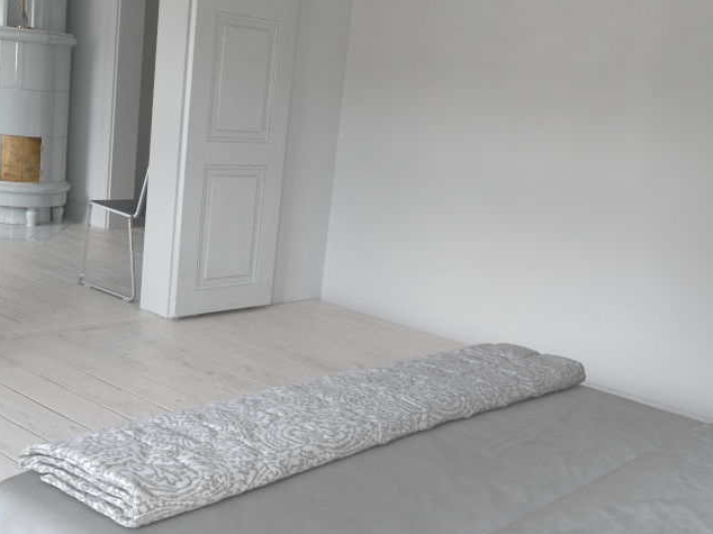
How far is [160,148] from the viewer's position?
4.86 metres

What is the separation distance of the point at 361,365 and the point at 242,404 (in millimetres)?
2542

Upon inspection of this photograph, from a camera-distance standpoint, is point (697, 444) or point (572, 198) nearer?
point (697, 444)

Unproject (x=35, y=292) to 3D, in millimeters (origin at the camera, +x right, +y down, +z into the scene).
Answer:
(-1664, 134, 5138)

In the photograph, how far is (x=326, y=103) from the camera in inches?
216

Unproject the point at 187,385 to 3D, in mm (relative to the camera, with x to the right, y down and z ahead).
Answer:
(-673, 469, 3935)

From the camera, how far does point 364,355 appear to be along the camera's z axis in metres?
4.65

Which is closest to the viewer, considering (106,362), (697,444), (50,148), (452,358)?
(697,444)

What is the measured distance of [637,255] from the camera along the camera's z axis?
4.52 metres

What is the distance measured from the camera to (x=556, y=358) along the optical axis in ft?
8.56

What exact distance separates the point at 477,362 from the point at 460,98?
2.83 metres

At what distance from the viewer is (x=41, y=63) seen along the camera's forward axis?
22.3 feet

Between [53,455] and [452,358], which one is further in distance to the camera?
[452,358]

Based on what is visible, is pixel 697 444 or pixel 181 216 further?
pixel 181 216

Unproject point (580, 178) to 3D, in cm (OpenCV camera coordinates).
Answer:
(104, -41, 467)

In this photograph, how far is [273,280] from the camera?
5454 mm

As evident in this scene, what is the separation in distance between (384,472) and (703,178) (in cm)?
298

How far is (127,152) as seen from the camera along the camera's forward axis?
725 centimetres

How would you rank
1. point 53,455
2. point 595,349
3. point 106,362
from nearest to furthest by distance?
point 53,455 < point 106,362 < point 595,349

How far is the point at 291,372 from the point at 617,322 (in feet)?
5.02

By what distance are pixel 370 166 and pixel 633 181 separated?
1525mm

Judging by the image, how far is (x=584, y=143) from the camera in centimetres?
465

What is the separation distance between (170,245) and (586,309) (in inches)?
79.5
